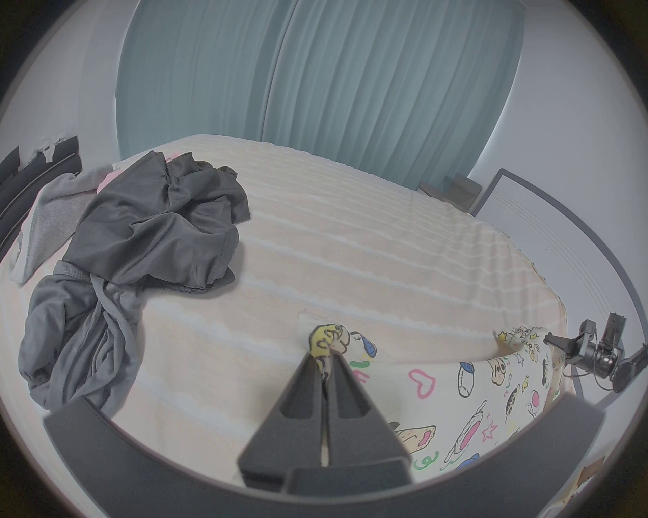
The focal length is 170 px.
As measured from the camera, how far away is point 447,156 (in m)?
1.110

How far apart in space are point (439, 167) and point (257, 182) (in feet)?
4.826

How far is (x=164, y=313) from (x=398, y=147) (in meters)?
1.513

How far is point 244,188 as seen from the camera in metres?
0.394

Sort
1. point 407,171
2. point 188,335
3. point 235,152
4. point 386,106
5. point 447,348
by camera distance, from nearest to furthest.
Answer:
point 188,335
point 447,348
point 235,152
point 386,106
point 407,171

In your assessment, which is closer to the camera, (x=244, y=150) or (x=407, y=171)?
(x=244, y=150)

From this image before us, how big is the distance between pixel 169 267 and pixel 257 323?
0.359ft

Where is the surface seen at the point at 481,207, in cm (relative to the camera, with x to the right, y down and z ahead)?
(115.5, -37.8, 97.4)

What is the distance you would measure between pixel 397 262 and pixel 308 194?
28.7 centimetres

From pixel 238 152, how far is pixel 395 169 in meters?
1.140

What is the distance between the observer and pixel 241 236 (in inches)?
10.73

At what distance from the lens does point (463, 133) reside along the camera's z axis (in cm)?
95.2

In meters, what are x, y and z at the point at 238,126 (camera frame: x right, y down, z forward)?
(-0.620, -0.970, 1.015)

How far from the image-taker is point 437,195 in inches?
46.29

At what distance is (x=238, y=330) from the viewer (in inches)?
6.55

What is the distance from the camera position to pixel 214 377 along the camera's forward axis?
0.411 feet

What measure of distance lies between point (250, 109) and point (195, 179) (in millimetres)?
1218

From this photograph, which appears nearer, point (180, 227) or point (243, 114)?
point (180, 227)

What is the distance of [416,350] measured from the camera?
0.201 metres

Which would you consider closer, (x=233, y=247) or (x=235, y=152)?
(x=233, y=247)

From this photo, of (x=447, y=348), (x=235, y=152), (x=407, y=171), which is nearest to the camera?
(x=447, y=348)

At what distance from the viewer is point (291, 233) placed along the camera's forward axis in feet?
1.025

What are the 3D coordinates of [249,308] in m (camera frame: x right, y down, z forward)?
(-0.084, 0.056, 0.189)
